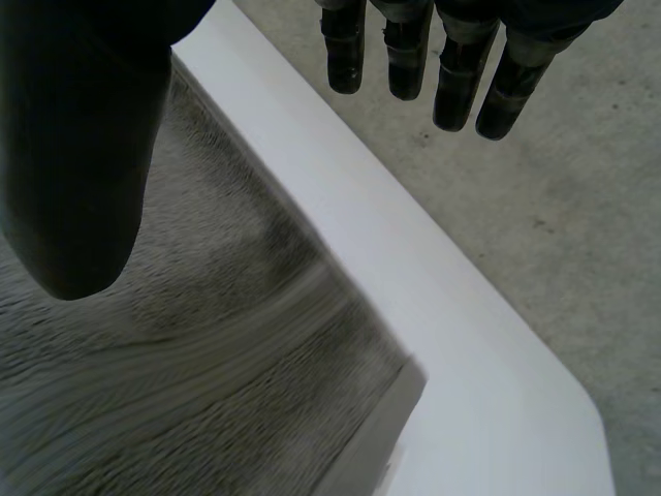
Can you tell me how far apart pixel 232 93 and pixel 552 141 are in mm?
414

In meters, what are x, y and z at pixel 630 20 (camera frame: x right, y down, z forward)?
(0.355, -0.262, 0.472)

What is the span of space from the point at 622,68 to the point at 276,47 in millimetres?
512

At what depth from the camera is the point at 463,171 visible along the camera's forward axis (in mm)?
592

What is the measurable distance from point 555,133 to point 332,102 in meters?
0.336

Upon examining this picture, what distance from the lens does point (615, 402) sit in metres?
0.549

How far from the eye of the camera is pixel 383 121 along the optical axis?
0.636 meters

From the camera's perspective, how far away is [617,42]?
0.481 meters

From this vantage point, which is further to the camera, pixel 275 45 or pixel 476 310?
pixel 275 45

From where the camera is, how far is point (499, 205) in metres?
0.576

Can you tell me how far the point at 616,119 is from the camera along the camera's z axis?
1.622 feet

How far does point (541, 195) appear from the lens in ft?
1.799

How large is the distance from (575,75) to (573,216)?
0.178 meters

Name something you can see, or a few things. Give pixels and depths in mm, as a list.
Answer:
- bare white strip (341,208): 467 mm

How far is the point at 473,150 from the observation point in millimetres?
580

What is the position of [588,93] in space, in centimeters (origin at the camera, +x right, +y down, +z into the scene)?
(32.6, -18.9, 50.3)
